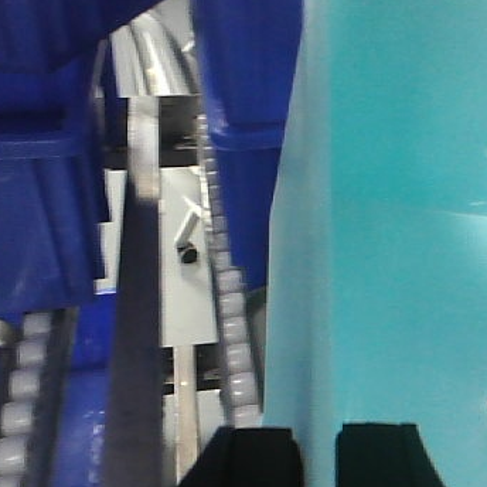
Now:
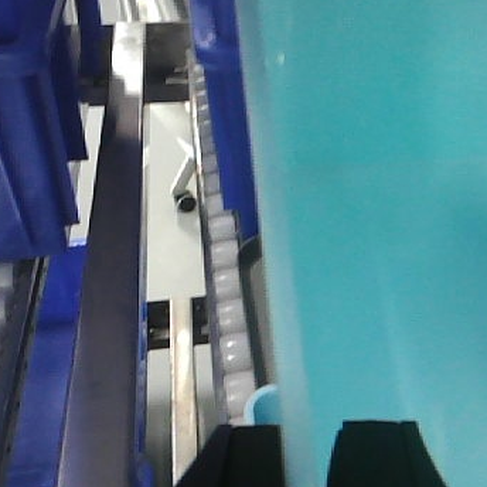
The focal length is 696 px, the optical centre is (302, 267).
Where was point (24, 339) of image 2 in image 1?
[60, 379]
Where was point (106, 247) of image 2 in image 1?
[132, 295]
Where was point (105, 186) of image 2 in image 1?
[129, 242]
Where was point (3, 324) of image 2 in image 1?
[43, 365]
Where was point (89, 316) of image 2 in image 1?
[121, 356]
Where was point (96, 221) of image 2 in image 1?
[124, 273]
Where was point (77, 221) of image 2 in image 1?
[103, 274]
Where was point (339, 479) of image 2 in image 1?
on the gripper
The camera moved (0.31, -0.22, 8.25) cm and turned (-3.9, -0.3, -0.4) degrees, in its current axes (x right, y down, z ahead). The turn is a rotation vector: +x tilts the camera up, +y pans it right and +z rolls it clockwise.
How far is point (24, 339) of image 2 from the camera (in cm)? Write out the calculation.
Match in image 1: (60, 379)
Lens distortion: small
Without the rotation = (60, 379) rotated by (3.9, 0.3, 0.4) degrees = (66, 329)
Disparity in x = 66 - 24 = 42 px
Pixels from centre = 66 - 302 = -236 px
Depth = (focal length * move right - pixels from centre * move ahead) / disparity = (696 * 0.31 - (-236) * 8.25) / 42 = (215.76 - (-1947)) / 42 = 2162.76 / 42 = 51.5 cm
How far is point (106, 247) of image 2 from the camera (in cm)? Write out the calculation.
Match in image 1: (132, 295)
Lens distortion: small
Without the rotation = (132, 295) rotated by (3.9, 0.3, 0.4) degrees = (136, 246)
Disparity in x = 136 - 106 = 30 px
Pixels from centre = 136 - 302 = -166 px
Depth = (focal length * move right - pixels from centre * move ahead) / disparity = (696 * 0.31 - (-166) * 8.25) / 30 = (215.76 - (-1369.5)) / 30 = 1585.26 / 30 = 52.8 cm
